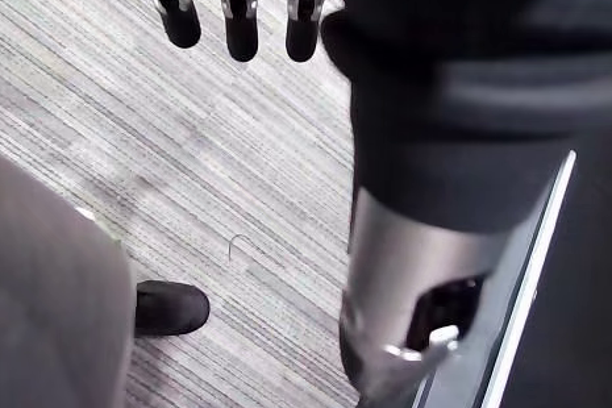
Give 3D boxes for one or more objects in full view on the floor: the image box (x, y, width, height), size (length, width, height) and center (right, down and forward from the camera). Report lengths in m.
- black shoe: [134, 280, 77, 57], [0.090, 0.061, 0.053], [-0.171, 0.130, 0.525] m

